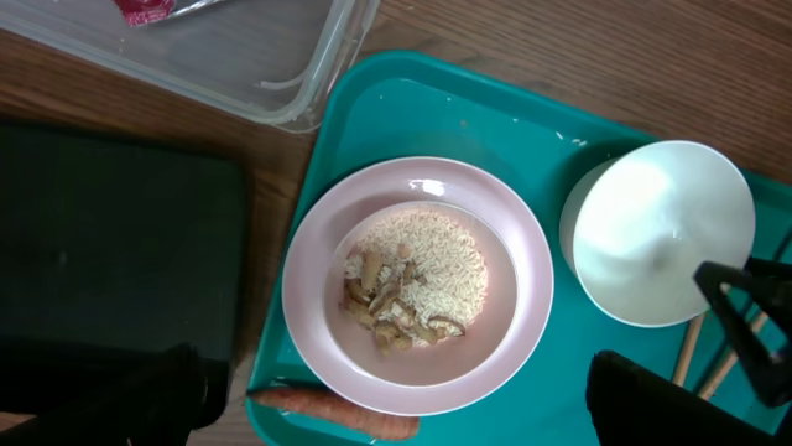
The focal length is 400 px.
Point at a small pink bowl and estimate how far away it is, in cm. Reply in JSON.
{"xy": [427, 366], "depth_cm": 27.4}
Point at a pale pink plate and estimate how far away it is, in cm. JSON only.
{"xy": [441, 180], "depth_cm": 26.7}
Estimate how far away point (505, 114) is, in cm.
27.8
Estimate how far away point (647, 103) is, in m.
0.286
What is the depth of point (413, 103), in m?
0.273
